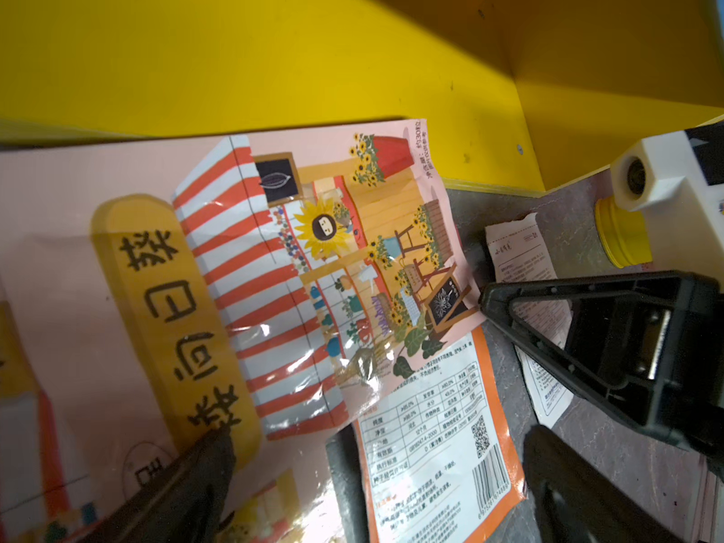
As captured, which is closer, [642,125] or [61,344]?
[61,344]

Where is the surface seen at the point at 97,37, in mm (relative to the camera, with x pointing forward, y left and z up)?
(100, 83, 69)

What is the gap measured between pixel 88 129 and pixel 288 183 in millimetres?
61

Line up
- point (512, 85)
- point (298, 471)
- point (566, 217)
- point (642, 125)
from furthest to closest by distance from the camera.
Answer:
point (566, 217) > point (512, 85) > point (642, 125) > point (298, 471)

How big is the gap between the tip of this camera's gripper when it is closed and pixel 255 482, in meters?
0.045

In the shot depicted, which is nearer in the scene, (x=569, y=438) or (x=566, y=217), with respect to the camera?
(x=569, y=438)

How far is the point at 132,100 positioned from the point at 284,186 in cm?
5.3

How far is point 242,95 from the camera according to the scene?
0.124 meters

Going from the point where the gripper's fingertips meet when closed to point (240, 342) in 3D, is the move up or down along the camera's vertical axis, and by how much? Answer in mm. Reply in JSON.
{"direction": "up", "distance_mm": 26}

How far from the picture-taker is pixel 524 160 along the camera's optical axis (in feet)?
0.861

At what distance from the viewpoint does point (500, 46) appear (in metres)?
0.282

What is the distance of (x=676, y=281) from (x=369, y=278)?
12.7 cm

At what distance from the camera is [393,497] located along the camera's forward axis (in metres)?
0.132

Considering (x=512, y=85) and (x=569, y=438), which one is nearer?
(x=569, y=438)

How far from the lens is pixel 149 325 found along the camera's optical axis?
0.097 metres

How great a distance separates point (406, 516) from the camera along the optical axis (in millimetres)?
133

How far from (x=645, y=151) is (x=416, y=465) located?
0.187 meters

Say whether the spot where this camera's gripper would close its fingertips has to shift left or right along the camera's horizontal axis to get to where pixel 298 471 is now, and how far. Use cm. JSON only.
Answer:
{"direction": "left", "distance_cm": 2.8}

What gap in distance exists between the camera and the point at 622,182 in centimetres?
17.1

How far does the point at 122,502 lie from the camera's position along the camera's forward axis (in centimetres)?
8.7

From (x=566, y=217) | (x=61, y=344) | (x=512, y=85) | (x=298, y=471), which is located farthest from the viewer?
(x=566, y=217)

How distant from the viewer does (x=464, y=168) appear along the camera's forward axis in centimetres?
20.6

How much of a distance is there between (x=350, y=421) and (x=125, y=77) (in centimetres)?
14.1

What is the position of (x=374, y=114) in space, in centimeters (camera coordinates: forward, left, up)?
(16.6, -0.7, 8.0)

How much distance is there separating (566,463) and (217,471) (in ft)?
0.310

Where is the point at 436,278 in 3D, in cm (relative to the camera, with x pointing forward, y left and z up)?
(16.1, -4.0, -0.3)

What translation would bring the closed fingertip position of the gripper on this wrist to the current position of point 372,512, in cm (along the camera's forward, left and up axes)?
(3.0, 0.0, -4.3)
